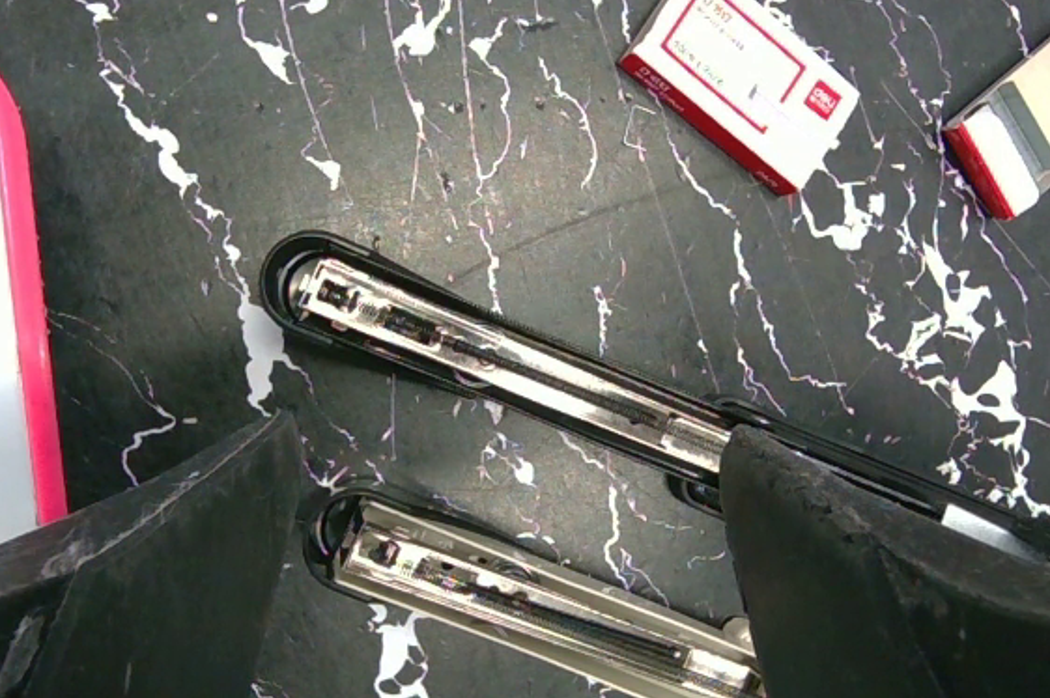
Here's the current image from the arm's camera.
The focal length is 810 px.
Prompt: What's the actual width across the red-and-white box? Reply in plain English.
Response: Around 42 millimetres across.

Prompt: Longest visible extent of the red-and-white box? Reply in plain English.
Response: Looks like 69 millimetres.

